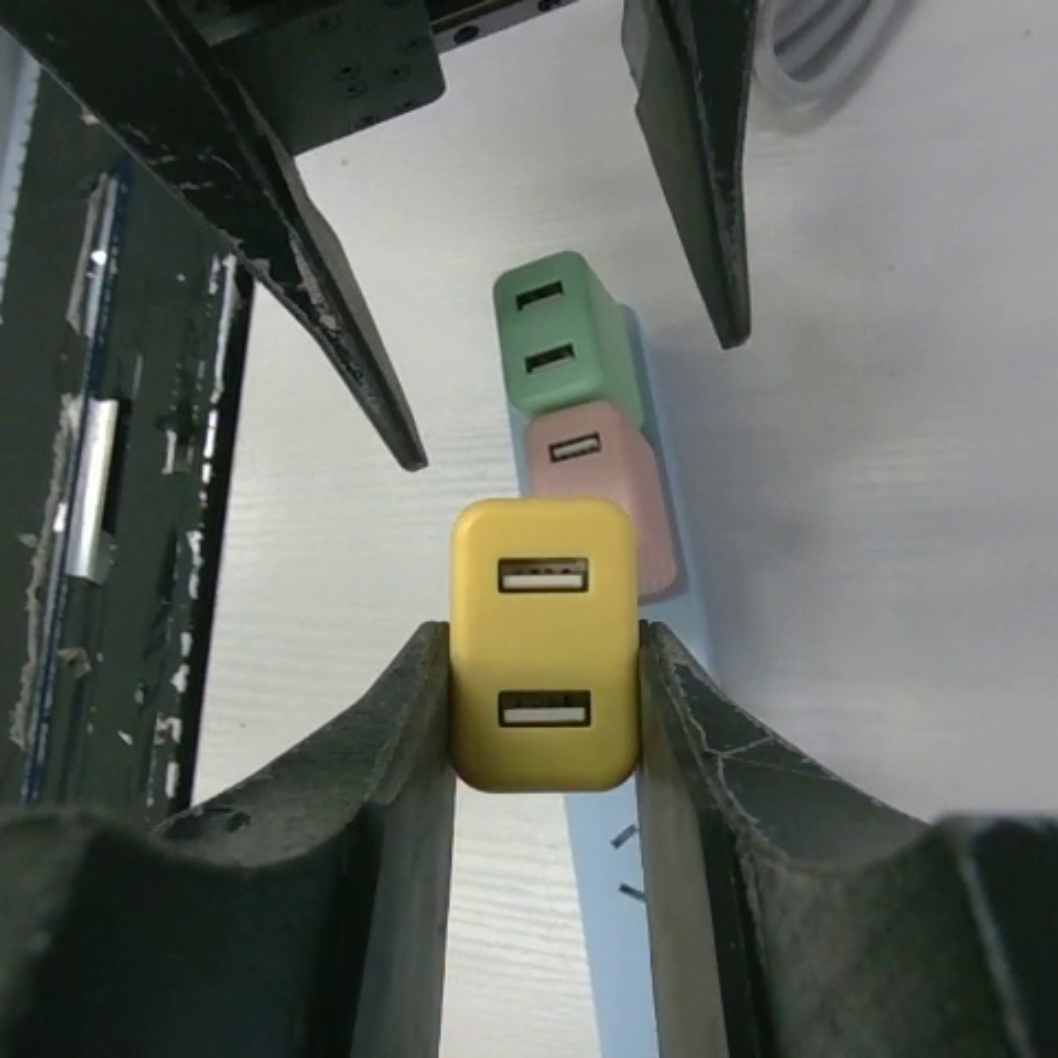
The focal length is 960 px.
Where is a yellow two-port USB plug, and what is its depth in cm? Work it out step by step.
Pixel: (545, 552)
Edge pixels: (544, 499), (544, 790)
Span in the image = 790 − 499 = 291 px
True span ≈ 3.9 cm
Depth = focal length × true span ÷ span in the image = 960 × 3.9 ÷ 291 = 12.9 cm
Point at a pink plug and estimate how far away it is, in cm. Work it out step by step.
Pixel: (591, 457)
Edge pixels: (539, 417), (673, 542)
Span in the image = √((673 − 539)² + (542 − 417)²) = 183 px
True span ≈ 4.6 cm
Depth = focal length × true span ÷ span in the image = 960 × 4.6 ÷ 183 = 24.1 cm
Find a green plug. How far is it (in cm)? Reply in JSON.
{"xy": [565, 342], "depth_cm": 22.9}
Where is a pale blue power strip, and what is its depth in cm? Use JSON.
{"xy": [605, 814], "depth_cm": 24.4}
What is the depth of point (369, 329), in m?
0.200
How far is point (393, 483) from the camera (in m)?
0.322
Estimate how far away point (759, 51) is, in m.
0.289
